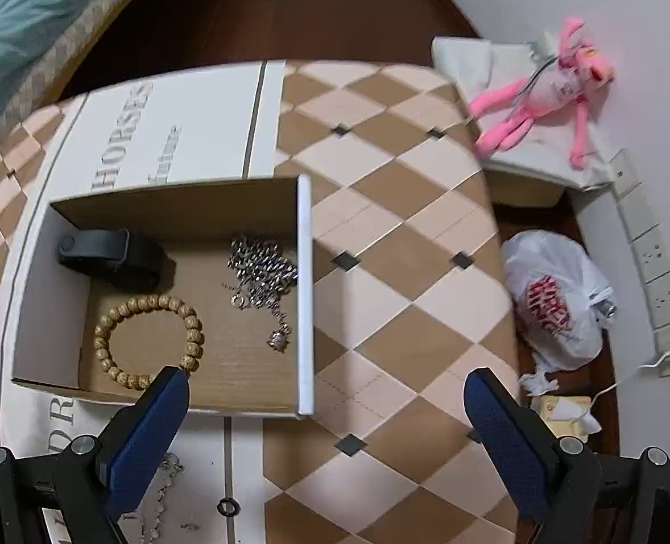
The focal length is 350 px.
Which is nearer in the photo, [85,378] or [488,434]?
[488,434]

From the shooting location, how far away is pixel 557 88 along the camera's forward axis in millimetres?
548

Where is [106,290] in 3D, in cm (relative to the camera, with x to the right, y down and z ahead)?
(-17.1, 1.4, 22.3)

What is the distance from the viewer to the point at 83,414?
0.190 m

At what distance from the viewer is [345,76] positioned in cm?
31.2

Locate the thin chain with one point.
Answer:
[157, 500]

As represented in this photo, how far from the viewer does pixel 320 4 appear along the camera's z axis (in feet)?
3.769

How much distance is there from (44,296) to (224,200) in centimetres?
13.8

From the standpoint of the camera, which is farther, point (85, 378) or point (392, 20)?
point (392, 20)

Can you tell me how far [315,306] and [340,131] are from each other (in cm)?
15.4

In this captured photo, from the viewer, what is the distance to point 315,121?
0.941ft

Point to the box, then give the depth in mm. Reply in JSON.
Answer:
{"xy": [306, 295], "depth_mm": 155}

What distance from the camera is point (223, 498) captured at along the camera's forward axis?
17.8 cm

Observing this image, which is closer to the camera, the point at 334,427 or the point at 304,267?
the point at 304,267

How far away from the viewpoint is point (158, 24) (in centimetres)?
111.2

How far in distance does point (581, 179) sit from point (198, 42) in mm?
1298

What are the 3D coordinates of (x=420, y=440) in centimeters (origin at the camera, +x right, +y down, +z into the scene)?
(5.4, 10.5, 19.7)

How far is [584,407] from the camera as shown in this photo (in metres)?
0.503

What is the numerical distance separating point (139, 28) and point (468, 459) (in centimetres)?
179.1
